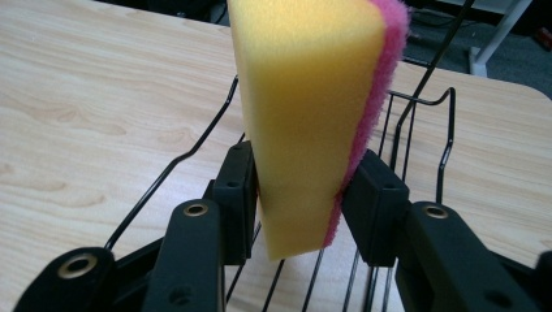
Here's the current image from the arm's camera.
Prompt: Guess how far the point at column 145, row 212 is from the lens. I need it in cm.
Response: 19.2 cm

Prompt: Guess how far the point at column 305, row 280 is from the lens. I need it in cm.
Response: 17.0 cm

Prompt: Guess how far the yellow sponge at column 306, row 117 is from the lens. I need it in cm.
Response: 5.7 cm

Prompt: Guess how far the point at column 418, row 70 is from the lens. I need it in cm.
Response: 29.4 cm

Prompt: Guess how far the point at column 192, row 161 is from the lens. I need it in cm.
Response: 21.8 cm

